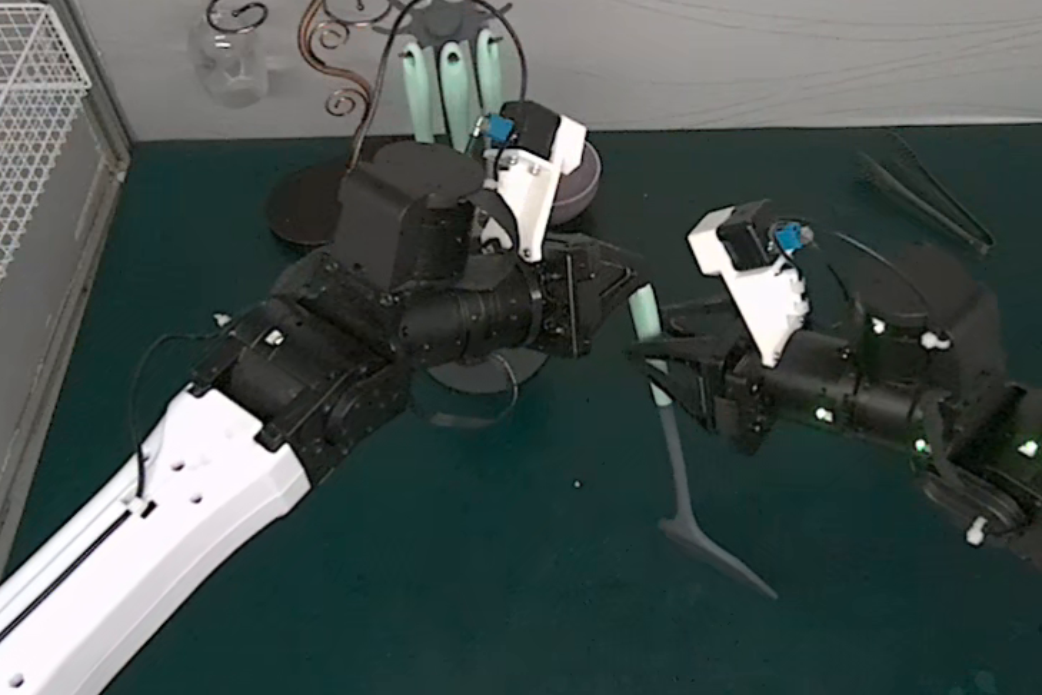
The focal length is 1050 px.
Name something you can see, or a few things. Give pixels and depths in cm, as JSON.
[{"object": "clear wine glass", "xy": [222, 57], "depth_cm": 100.7}, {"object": "black tongs", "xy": [955, 220], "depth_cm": 115.9}]
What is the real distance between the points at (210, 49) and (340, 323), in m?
0.569
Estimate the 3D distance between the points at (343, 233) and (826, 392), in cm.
29.0
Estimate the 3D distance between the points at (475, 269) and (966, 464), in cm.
28.6
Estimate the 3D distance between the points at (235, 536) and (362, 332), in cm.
11.5
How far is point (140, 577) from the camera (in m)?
0.434
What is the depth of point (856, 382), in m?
0.599
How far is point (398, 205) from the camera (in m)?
0.498
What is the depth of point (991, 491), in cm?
53.7
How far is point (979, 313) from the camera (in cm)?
53.1
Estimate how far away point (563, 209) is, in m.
1.049
